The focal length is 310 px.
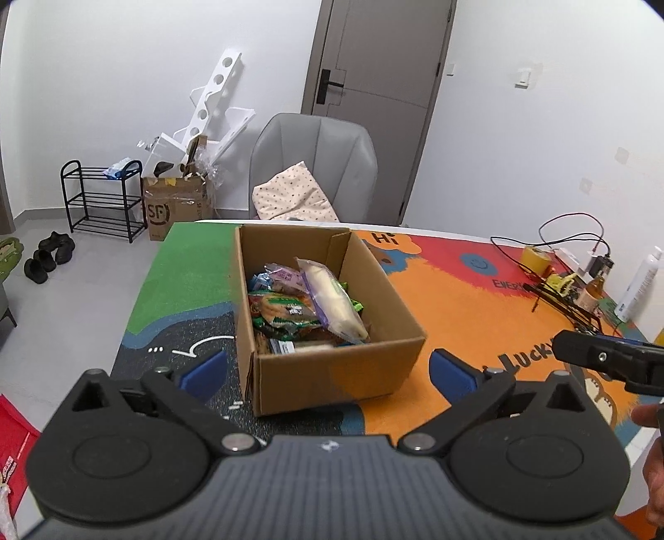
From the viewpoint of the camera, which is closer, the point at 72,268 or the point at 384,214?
the point at 72,268

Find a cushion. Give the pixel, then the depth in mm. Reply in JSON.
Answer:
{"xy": [296, 195], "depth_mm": 1098}

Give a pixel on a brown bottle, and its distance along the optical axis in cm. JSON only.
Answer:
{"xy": [591, 293], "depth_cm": 52.7}

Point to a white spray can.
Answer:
[639,287]

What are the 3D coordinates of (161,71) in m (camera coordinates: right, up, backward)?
(-1.041, 1.280, -1.396)

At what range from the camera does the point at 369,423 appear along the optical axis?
29.3 cm

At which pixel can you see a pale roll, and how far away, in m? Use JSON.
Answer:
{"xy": [332, 299], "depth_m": 0.334}

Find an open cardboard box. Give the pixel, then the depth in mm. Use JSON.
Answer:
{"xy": [332, 374], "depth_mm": 255}

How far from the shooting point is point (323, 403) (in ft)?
0.914

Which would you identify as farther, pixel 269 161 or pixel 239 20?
pixel 239 20

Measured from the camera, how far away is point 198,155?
5.208ft

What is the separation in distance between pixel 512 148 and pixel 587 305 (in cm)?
95.9

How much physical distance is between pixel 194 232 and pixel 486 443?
1.902ft

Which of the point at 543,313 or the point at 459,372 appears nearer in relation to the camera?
the point at 459,372

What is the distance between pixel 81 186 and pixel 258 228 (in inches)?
88.07

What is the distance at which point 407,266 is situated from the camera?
1.878 feet

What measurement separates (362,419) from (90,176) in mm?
2294

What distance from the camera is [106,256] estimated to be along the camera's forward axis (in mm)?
1565

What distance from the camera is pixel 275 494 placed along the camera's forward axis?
4.4cm

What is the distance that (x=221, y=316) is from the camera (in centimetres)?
38.1

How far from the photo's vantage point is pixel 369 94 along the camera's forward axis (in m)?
1.753

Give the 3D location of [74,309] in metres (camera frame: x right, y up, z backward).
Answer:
(-1.306, -0.162, -1.183)
